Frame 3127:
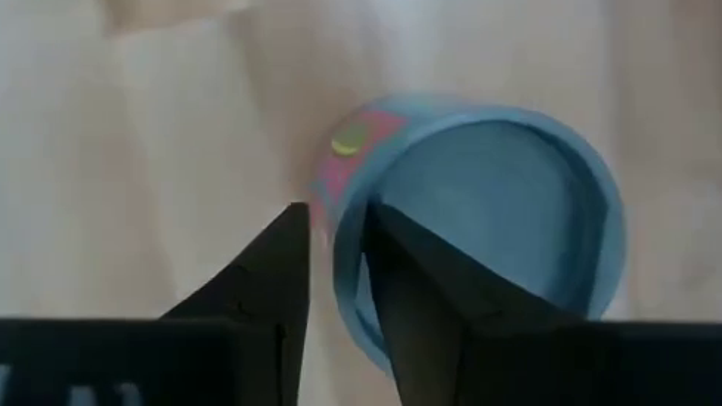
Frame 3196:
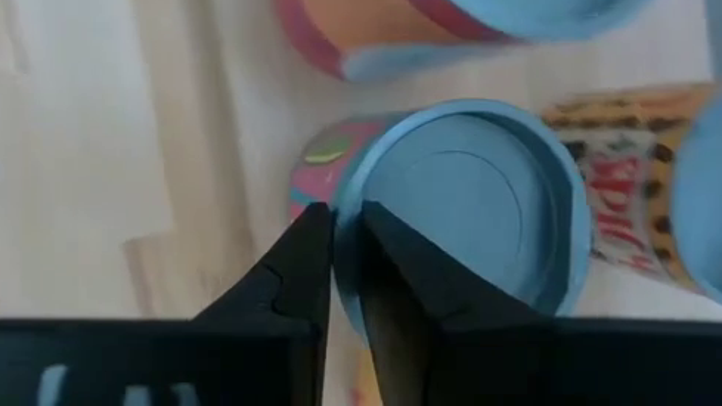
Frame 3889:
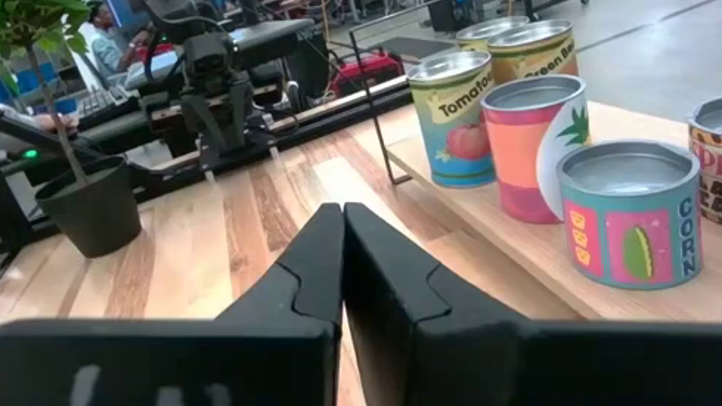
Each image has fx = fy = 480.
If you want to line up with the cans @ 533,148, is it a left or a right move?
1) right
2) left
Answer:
1) right
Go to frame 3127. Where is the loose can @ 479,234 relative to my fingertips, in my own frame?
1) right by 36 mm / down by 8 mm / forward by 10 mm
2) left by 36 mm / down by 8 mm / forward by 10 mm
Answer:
1) right by 36 mm / down by 8 mm / forward by 10 mm
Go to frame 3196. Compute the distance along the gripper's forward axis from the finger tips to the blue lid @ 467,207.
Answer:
8 mm
